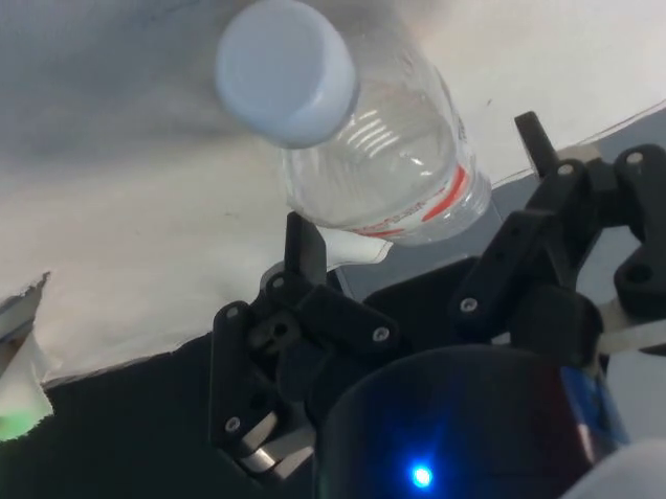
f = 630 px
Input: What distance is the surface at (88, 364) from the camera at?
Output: Approximately 74.7 centimeters.
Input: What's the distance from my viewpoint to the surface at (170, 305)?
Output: Approximately 58.7 centimeters.
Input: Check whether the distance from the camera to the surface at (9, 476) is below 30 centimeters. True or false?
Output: False.
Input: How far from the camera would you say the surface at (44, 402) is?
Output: Approximately 49.0 centimeters.
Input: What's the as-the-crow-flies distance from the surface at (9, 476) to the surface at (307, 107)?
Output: Approximately 86.5 centimeters.
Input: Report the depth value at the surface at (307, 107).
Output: Approximately 15.1 centimeters.
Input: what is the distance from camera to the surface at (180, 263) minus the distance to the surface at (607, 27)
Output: Approximately 12.6 centimeters.
